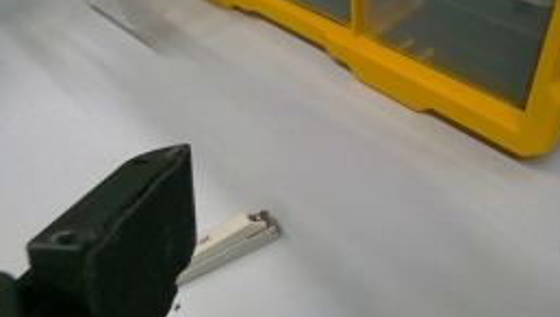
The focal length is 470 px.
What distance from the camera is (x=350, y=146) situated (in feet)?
0.868

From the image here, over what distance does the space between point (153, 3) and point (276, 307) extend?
0.230 m

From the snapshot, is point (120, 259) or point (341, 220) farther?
point (341, 220)

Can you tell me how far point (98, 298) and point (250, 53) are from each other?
290 millimetres

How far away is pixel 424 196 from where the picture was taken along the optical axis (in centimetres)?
23.4

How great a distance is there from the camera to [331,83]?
1.001 feet

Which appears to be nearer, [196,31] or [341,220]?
[341,220]

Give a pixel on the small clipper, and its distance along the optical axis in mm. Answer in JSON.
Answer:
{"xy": [231, 244], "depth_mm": 225}

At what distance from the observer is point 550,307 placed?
0.611ft

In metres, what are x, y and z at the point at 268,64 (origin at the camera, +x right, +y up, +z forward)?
(-0.008, 0.066, 0.329)

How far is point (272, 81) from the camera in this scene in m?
0.314

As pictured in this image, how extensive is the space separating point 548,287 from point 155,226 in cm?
18.0

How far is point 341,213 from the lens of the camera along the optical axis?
235 millimetres

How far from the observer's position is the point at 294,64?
325 mm

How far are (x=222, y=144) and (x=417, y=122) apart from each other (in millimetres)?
115

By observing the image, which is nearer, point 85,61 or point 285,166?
point 285,166

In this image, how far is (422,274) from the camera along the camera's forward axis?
0.206 meters

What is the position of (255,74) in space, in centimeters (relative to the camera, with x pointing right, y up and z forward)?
(-1.6, 5.7, 32.2)
